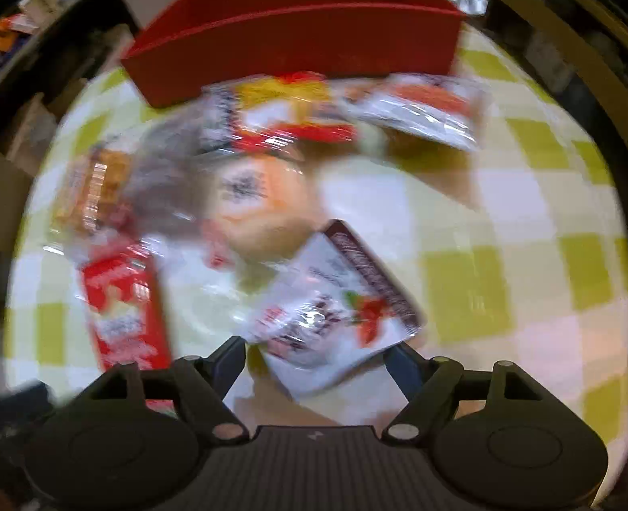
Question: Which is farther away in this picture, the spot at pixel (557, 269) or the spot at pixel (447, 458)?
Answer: the spot at pixel (557, 269)

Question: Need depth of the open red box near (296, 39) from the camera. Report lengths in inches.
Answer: 7.4 inches

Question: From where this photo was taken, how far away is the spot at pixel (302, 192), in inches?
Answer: 6.0 inches

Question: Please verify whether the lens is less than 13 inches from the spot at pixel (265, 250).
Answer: yes

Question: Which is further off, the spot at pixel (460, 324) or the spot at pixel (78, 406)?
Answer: the spot at pixel (460, 324)

